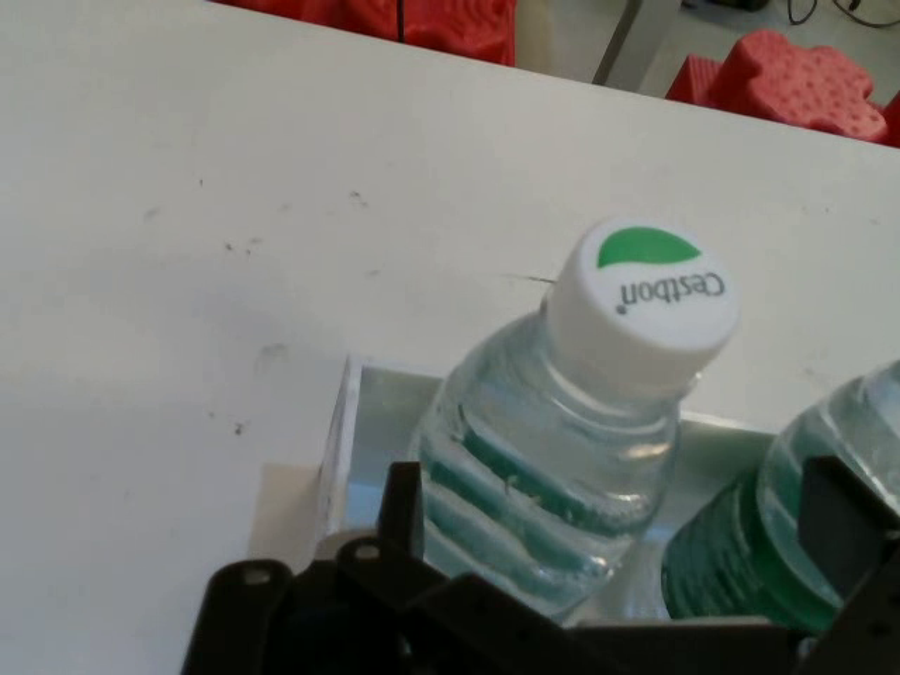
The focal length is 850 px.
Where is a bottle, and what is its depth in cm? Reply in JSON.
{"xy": [542, 446], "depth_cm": 17.3}
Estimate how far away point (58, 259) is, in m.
0.35
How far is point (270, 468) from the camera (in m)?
0.32
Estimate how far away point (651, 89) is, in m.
1.52
